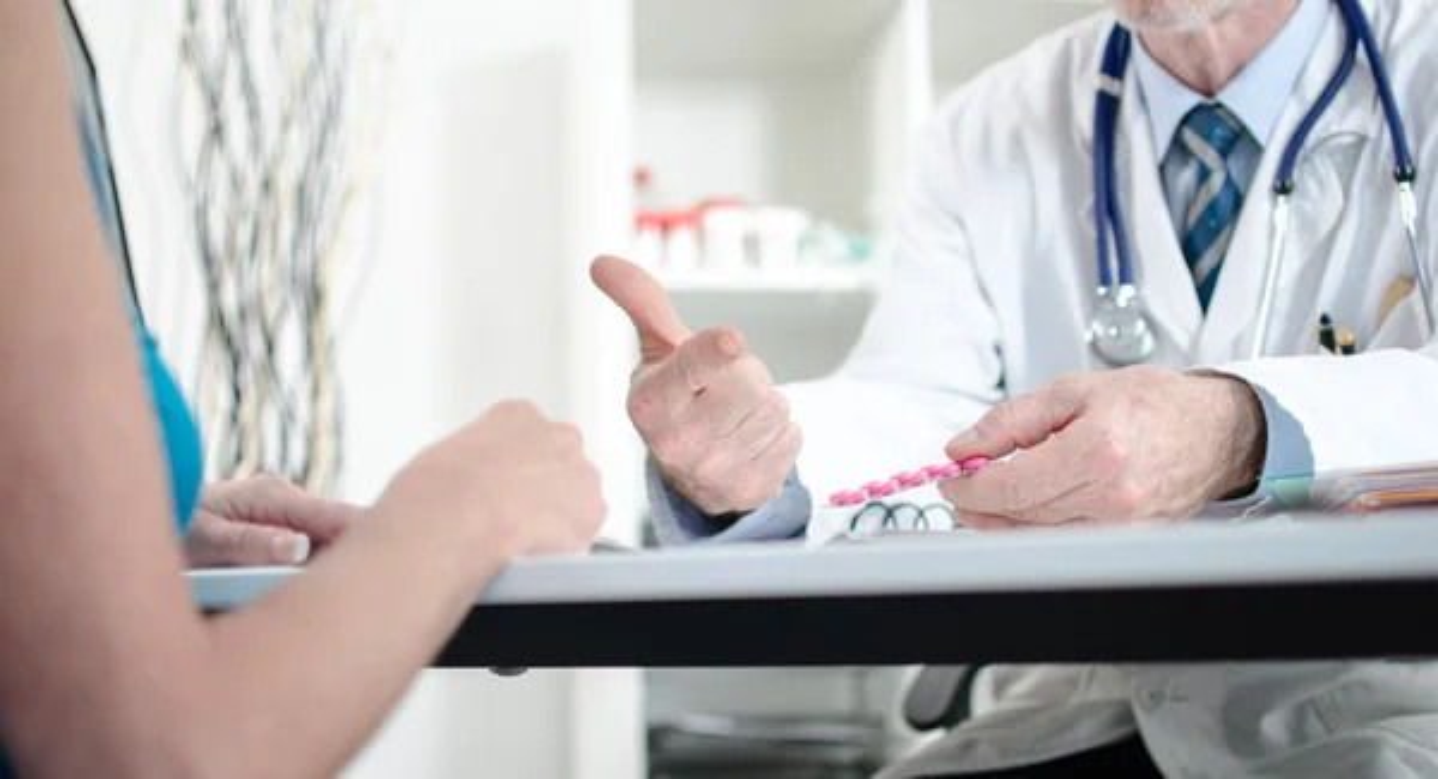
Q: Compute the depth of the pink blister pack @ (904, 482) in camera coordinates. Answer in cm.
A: 97.7 centimetres.
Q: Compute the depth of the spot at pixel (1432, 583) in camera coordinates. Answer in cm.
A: 61.5 centimetres.
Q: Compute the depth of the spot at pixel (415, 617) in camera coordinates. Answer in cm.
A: 67.4 centimetres.
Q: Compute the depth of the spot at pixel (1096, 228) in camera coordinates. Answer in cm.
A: 127.3 centimetres.
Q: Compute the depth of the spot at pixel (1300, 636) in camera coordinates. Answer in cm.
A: 63.7 centimetres.
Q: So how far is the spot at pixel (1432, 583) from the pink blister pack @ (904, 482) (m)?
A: 0.382 metres.
